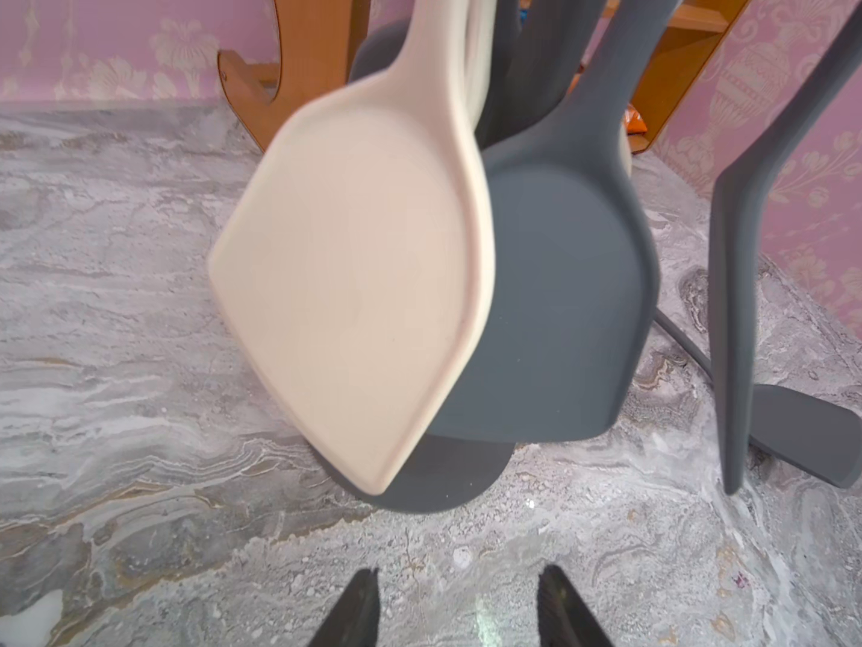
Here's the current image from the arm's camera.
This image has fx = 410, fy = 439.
Input: Sideways adjustment for the spatula at <350, 262>?
Output: 1.2 inches to the left
Input: Tell me the along-axis distance from the gripper's tips to the spatula at <350, 262>.
Output: 1.9 inches
Input: Along the direction of approach, how far does the utensil at <543, 385> lie ahead of the tips?
Output: 2.2 inches
